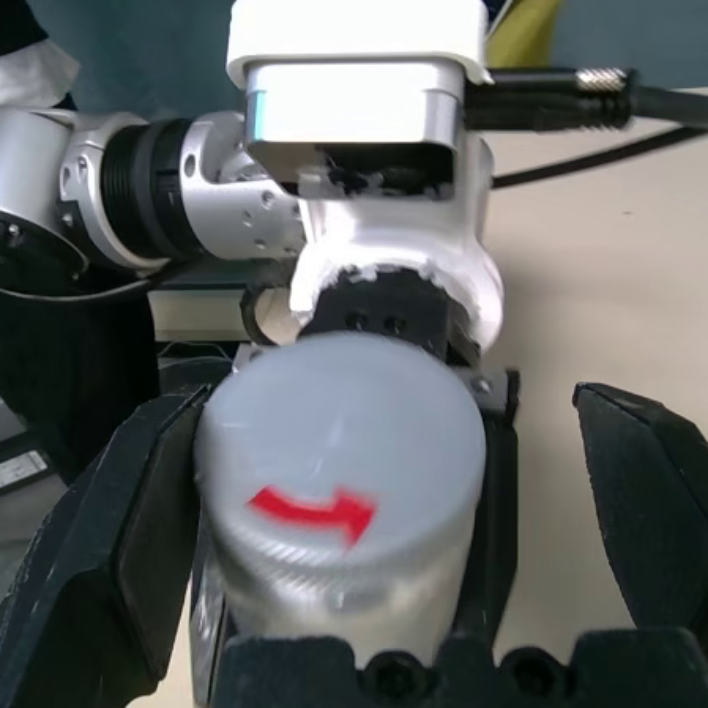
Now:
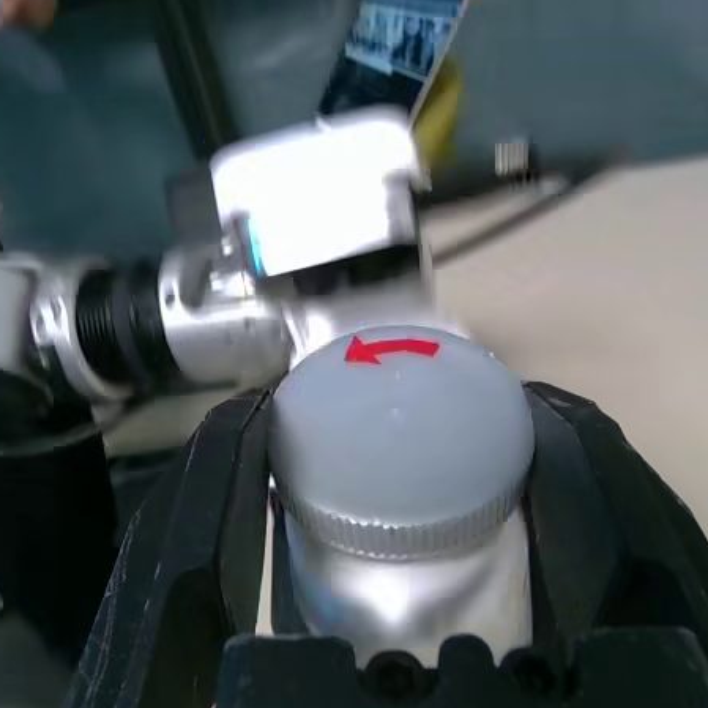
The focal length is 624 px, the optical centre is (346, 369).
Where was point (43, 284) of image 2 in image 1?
[76, 136]
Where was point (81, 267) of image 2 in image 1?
[116, 123]
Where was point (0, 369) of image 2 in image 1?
[30, 221]
